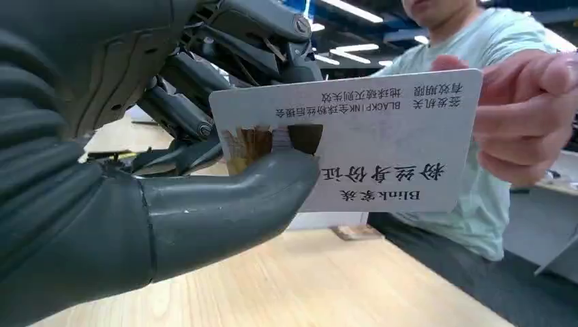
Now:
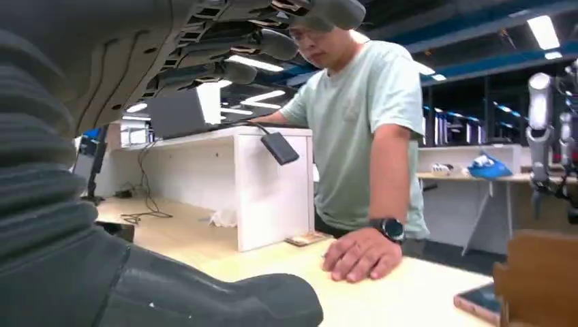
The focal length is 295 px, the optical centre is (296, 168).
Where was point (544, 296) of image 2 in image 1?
out of view
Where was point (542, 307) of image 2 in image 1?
out of view
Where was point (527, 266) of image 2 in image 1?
out of view
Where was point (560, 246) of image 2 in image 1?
out of view
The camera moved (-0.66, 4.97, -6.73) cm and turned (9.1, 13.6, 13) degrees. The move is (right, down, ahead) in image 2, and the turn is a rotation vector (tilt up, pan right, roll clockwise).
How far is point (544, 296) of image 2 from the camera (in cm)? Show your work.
Match in image 1: out of view, so can't triangulate
Depth ≈ 17.9 cm
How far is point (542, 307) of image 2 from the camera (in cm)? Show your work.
Match in image 1: out of view, so can't triangulate
Depth ≈ 18.0 cm
